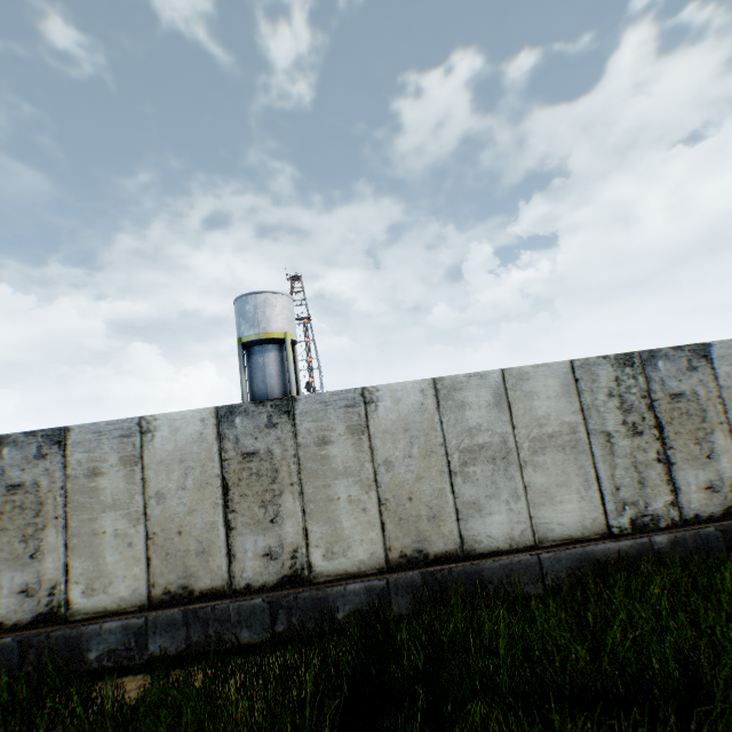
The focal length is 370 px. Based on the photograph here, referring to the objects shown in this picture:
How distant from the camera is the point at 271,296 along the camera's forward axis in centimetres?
2459

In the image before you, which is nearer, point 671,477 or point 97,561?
point 97,561

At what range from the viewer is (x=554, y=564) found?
581 cm

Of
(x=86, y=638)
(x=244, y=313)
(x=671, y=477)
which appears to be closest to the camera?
(x=86, y=638)

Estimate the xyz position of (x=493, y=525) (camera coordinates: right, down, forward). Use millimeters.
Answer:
(2061, 2578, 5914)

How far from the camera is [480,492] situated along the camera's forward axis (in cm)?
599

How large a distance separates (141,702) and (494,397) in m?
6.29

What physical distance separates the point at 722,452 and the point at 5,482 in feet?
38.7

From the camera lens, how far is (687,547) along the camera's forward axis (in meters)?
5.91

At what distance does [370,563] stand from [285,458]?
2.13m

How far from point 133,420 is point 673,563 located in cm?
858

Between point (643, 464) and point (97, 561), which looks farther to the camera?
point (643, 464)

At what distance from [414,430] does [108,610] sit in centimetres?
546

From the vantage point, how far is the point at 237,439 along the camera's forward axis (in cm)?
602

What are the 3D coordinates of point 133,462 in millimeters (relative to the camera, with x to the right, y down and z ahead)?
(-3763, 1563, 5918)

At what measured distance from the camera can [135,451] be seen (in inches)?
234

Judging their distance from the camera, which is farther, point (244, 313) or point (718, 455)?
point (244, 313)

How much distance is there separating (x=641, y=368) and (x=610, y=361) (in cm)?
55

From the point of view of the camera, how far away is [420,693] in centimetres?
378

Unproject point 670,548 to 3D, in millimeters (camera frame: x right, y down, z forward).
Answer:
(4912, 2940, 5898)

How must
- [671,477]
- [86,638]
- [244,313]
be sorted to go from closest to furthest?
[86,638], [671,477], [244,313]

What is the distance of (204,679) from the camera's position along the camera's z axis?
495 cm

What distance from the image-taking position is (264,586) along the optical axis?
5.69 metres
